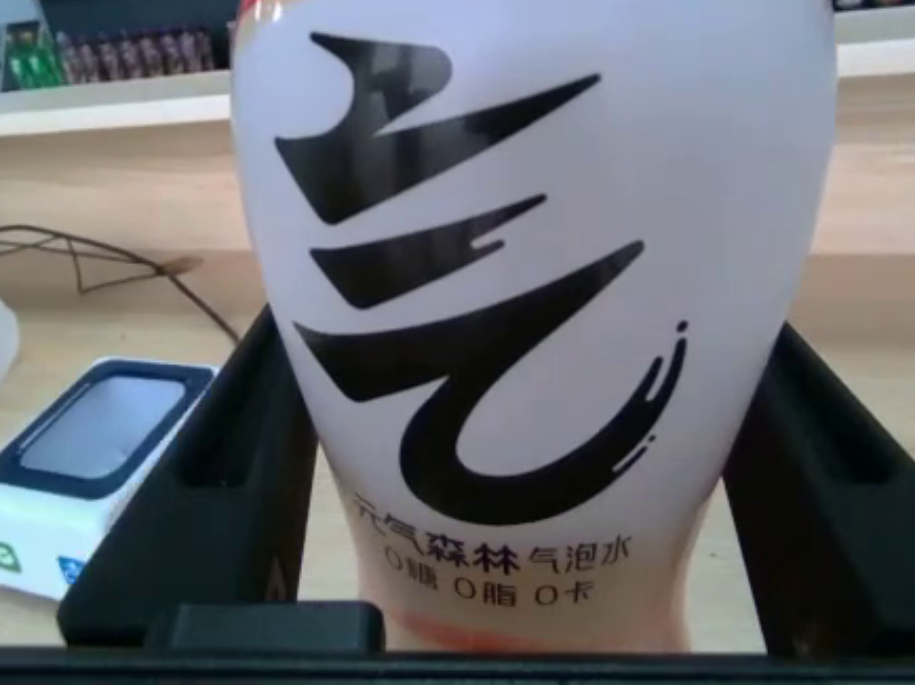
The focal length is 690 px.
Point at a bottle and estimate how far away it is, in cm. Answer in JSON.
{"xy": [528, 367], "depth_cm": 7.4}
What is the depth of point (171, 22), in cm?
228.0
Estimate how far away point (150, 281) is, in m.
0.683
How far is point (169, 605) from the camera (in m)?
0.066
